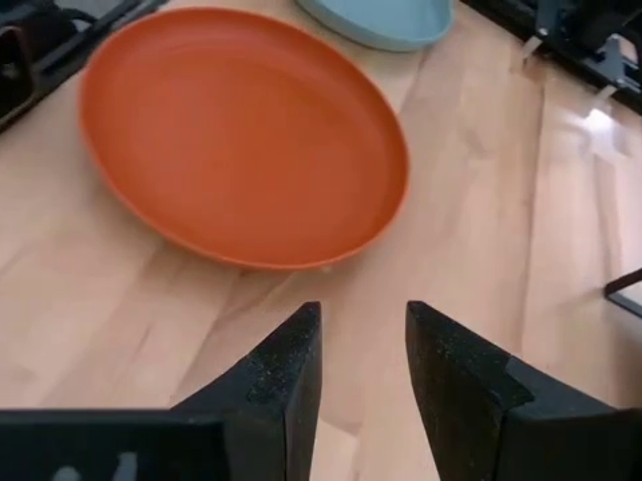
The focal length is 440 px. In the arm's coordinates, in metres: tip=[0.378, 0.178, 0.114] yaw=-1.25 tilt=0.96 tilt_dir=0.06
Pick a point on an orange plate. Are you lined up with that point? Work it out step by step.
Orange plate: pixel (245, 134)
Where the gripper would land if lowered vertically: (261, 408)
Error right in the picture ≈ -0.027 m
Error up in the picture ≈ 0.161 m
Picture right, in the arm's axes = (cos(yaw), sin(yaw)) = (cos(-1.25), sin(-1.25)) = (0.315, -0.949)
Picture up, in the arm's axes = (-sin(yaw), cos(yaw)) = (0.949, 0.315)
Move = error right × picture right + error up × picture up = -0.027 × (0.315, -0.949) + 0.161 × (0.949, 0.315) = (0.144, 0.076) m
Goal = tip + move = (0.378, 0.178) + (0.144, 0.076) = (0.522, 0.254) m
Distance to move = √(0.144² + 0.076²) = 0.163 m
Lined up (within 0.02 m)? 0.163 ≥ 0.02, so no
